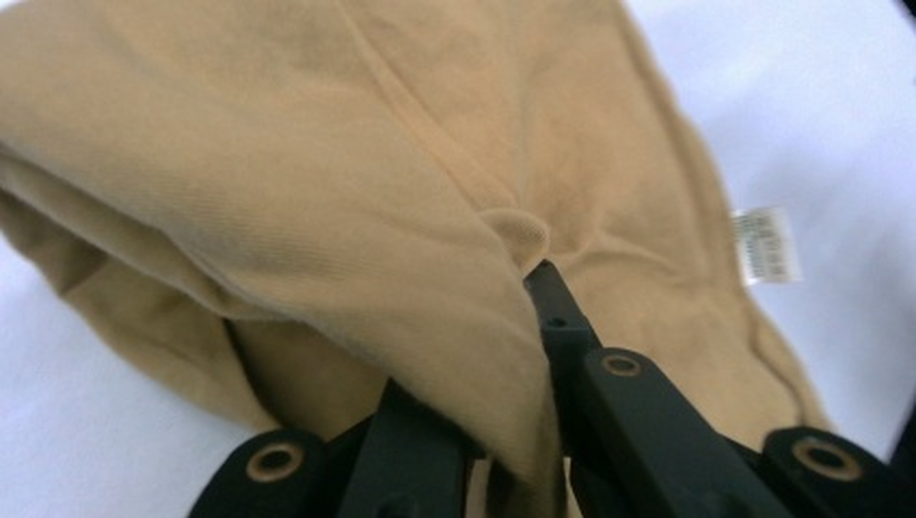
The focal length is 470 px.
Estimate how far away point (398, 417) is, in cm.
6.4
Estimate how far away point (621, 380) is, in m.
0.066
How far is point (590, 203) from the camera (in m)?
0.137
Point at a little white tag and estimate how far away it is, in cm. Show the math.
Pixel: (768, 247)
Edge pixels: (761, 209), (771, 281)
Span in the image = √((771 − 761)² + (281 − 209)²) = 73 px
Physical span ≈ 2.3 cm
Distance = focal length × physical span ÷ span in the image = 470 × 2.3 ÷ 73 = 14.8 cm
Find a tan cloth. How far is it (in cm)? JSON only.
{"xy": [325, 195], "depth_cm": 7.3}
